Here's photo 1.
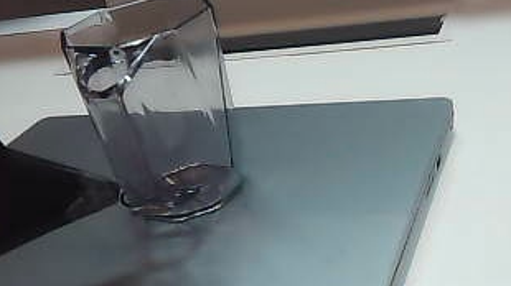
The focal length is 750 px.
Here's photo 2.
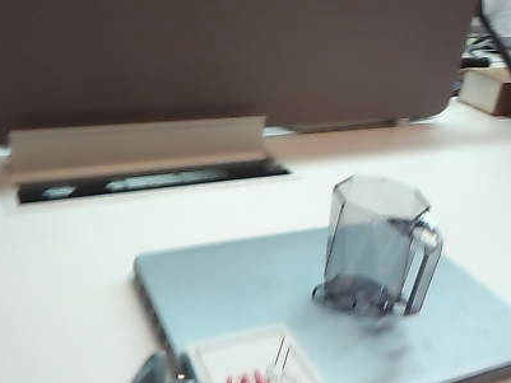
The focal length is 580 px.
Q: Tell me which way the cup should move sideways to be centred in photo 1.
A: right
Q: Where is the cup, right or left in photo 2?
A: right
